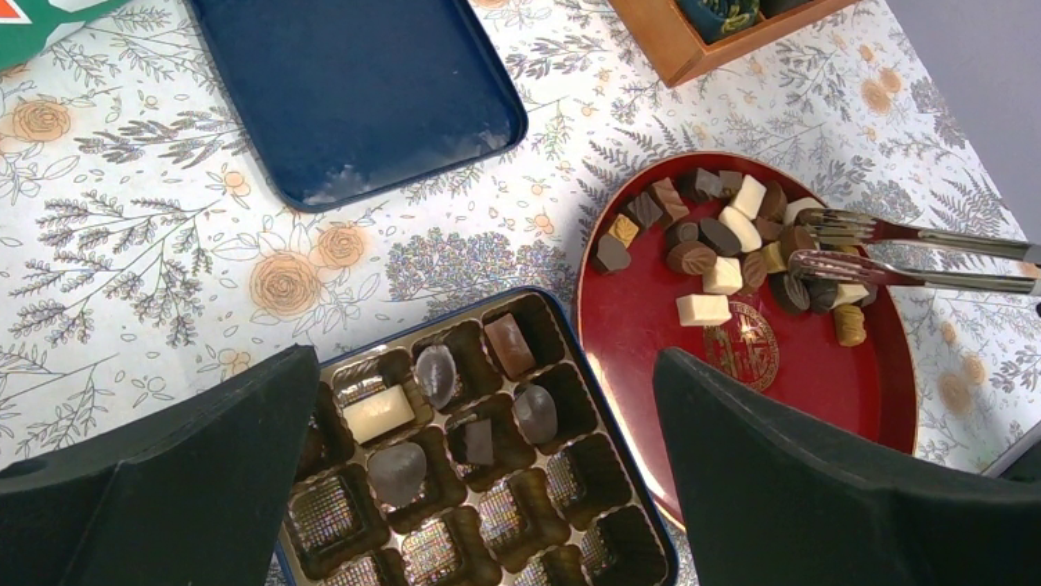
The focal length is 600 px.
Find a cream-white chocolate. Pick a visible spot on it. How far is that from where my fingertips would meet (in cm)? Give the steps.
Where the fingertips would meet: pixel (485, 356), depth ≈ 14.9 cm
Cream-white chocolate: pixel (705, 312), depth ≈ 42.6 cm
Forward = object depth - fingertip depth = 42.6 - 14.9 = 27.7 cm
Right of the fingertips ≈ 15.3 cm
Down from the fingertips ≈ 0.4 cm
Straight-line distance = sqrt(forward^2 + right^2 + down^2) = sqrt(27.7^2 + 15.3^2 + 0.4^2) = 31.6 cm
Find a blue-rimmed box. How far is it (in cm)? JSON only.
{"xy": [533, 527], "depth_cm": 33.5}
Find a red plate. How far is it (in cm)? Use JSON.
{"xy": [847, 384], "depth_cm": 47.3}
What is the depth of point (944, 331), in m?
0.538
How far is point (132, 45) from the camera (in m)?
0.358
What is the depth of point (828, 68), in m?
0.597
